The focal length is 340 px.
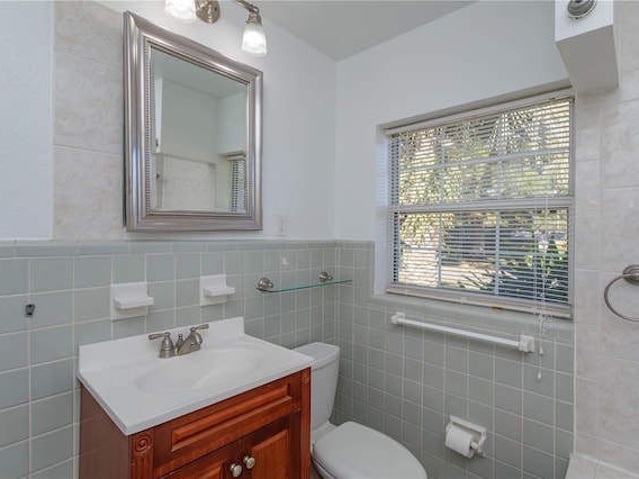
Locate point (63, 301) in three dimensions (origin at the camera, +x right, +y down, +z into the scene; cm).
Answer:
(-85, 21, 114)

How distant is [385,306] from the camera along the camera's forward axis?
1.92 metres

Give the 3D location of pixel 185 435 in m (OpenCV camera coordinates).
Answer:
(-0.38, 0.55, 0.97)

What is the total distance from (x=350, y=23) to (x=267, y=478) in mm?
2087

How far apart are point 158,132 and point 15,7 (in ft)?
1.68

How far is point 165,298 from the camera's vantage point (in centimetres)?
139

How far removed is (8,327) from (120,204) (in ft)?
1.66

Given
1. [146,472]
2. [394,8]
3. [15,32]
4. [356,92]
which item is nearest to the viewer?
[146,472]

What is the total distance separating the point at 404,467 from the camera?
1.41 m

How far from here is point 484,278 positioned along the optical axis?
1.69m

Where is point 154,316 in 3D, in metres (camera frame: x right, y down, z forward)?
(-0.65, 0.30, 1.36)

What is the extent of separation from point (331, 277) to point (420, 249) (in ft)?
1.84

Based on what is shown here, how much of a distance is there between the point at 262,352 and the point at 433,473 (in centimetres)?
115

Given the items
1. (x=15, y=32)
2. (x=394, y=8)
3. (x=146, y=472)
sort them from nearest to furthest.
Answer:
(x=146, y=472) → (x=15, y=32) → (x=394, y=8)

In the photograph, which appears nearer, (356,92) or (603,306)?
(603,306)

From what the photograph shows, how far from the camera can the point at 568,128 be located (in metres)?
1.45

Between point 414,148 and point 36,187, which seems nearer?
point 36,187

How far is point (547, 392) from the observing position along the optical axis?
1.39 m

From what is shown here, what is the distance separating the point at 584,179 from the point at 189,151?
1595 millimetres

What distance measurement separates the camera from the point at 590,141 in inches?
50.4

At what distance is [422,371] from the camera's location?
1769 mm

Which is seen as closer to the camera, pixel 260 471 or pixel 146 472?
pixel 146 472

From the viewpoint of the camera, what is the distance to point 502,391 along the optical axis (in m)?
1.51
